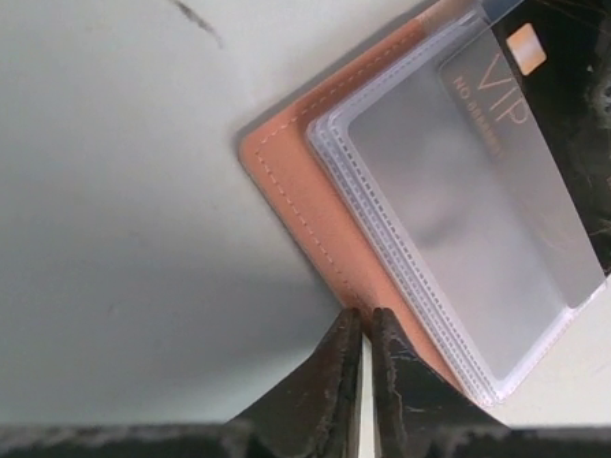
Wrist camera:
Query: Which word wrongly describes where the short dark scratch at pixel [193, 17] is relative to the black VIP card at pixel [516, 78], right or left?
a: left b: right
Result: b
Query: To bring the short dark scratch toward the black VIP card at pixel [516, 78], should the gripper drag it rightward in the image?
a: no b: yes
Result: b
